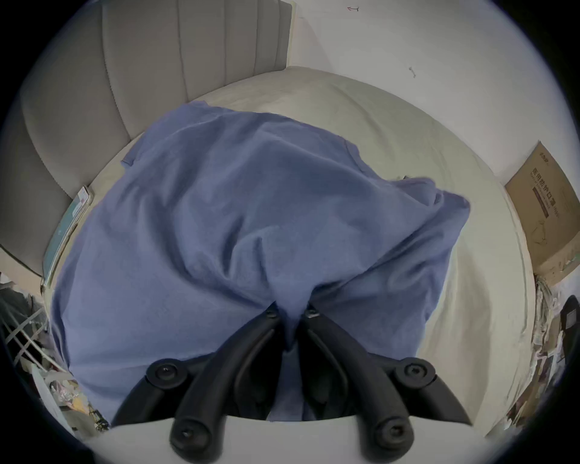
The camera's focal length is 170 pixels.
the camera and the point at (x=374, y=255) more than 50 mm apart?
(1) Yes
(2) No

(1)

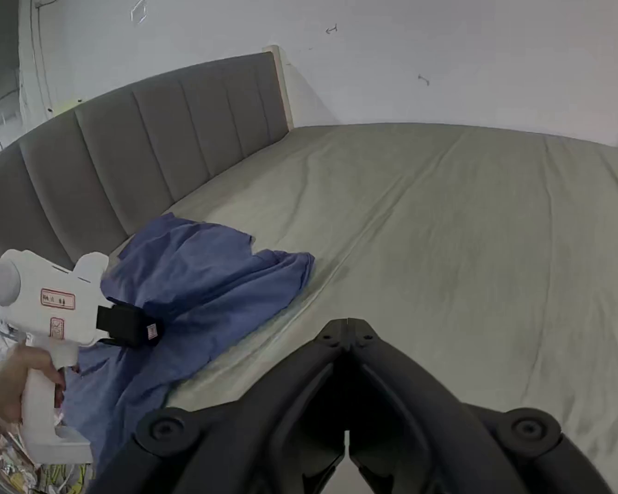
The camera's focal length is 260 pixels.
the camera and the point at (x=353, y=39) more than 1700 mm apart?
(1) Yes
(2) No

(2)

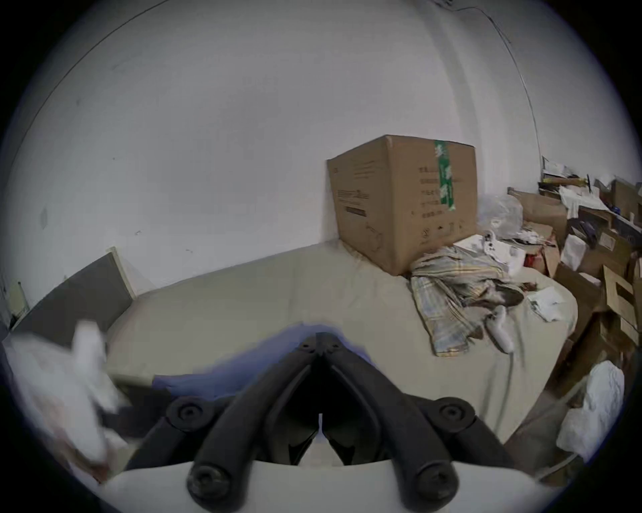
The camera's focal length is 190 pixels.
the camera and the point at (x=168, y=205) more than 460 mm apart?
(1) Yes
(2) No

(1)

